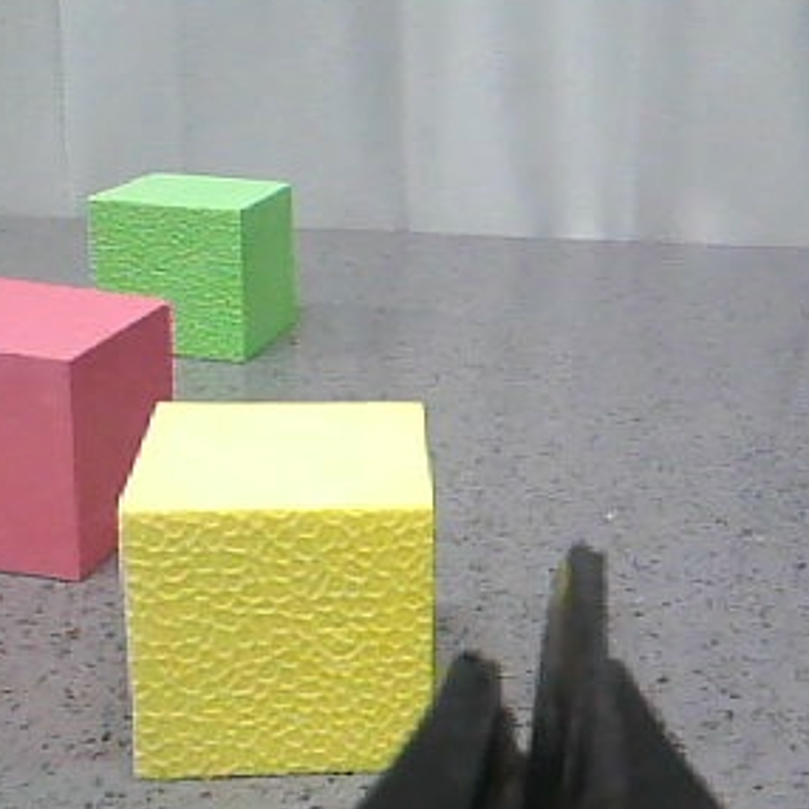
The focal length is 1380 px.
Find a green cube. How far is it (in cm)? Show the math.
Location: (190, 267)
Opposite edges: (91, 268), (295, 268)
Span in the image = 295 - 91 = 204 px
Physical span ≈ 8.1 cm
Depth = focal length · physical span / span in the image = 1380 · 8.1 / 204 = 54.8 cm
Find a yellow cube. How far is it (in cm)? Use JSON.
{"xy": [278, 581], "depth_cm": 27.0}
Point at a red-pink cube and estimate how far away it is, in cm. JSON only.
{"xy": [4, 425], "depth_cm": 34.9}
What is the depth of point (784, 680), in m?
0.331
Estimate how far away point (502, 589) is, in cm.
36.9
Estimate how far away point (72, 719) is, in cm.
30.1
